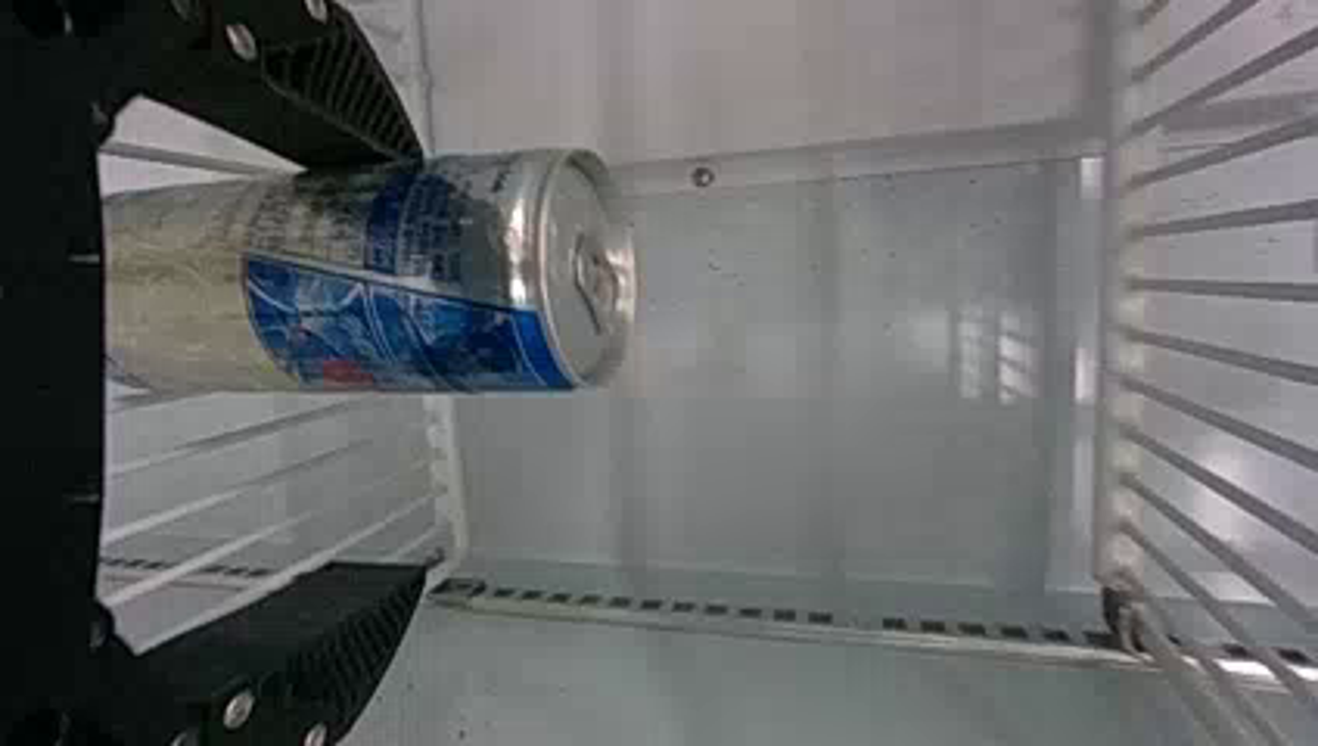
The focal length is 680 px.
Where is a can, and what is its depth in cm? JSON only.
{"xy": [433, 275], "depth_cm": 12.9}
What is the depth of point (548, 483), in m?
0.337
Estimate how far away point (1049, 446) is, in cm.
27.5
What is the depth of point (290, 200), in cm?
14.2
